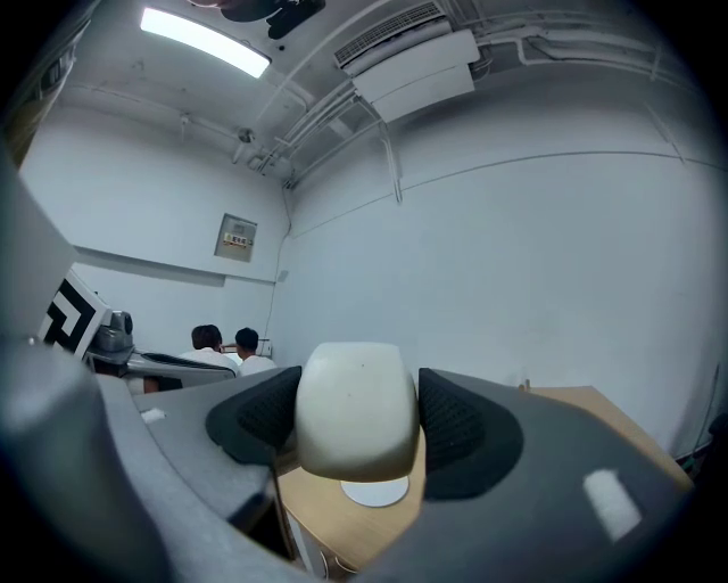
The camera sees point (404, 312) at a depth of 1.10 m.
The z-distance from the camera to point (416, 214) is 1.13 m.
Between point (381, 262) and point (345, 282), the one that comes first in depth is point (381, 262).
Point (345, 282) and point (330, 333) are 0.47 m apart.
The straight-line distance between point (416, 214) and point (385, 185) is 0.45 m.
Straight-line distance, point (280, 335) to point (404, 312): 1.69 m.
